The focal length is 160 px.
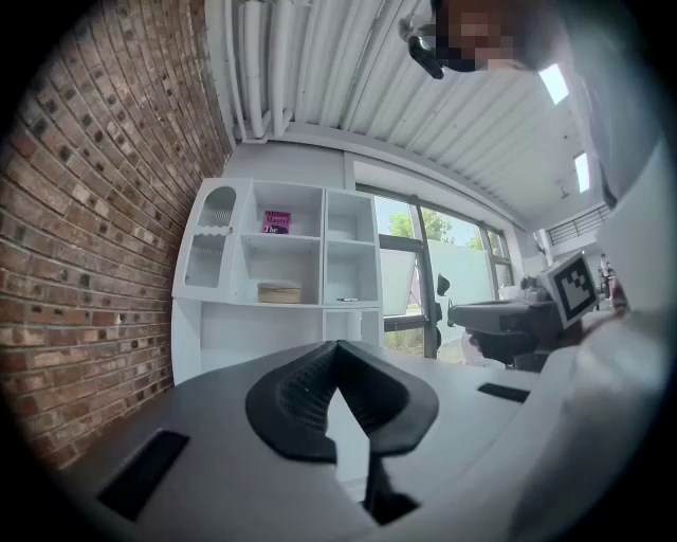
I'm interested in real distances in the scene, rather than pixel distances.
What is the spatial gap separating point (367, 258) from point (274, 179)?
97.1 cm

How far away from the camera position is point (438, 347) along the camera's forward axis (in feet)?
4.98

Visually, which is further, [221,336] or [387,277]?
[387,277]

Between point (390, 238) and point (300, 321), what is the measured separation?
4.104 ft

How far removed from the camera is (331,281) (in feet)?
3.21

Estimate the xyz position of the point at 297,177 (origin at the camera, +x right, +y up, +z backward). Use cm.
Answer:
(-32.4, 74.8, -119.4)

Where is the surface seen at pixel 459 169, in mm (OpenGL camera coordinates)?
(1681, 1346, -1662)

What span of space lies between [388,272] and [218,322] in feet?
5.03

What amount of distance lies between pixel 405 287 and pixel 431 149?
1.66 metres

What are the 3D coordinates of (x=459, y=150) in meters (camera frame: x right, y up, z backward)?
(1.475, 1.411, -1.374)

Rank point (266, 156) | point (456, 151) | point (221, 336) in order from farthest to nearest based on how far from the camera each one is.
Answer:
point (456, 151) > point (266, 156) > point (221, 336)

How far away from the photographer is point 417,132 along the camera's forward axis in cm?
127.0

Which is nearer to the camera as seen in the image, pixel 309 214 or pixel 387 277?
pixel 309 214

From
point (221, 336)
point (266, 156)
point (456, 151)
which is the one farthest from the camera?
point (456, 151)

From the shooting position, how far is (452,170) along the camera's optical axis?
66.83 inches

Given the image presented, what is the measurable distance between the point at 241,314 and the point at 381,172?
181.2 cm

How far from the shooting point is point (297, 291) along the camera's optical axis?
74.0 centimetres

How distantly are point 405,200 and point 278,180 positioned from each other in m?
1.55

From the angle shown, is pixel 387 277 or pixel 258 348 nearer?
pixel 258 348

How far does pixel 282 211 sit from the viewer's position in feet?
3.17

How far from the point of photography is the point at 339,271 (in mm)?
1002

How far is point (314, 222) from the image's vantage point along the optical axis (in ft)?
3.37

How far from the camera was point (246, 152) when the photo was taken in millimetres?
1117
